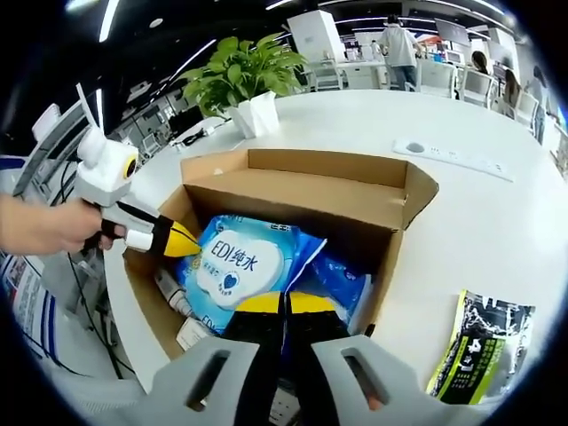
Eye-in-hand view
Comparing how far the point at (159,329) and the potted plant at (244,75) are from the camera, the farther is the potted plant at (244,75).
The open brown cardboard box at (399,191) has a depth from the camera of 0.20 meters.
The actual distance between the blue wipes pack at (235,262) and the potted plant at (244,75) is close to 0.47 meters.
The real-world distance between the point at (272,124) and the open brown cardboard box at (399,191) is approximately 0.47 meters.
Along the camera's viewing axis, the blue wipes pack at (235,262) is 0.17 meters out.
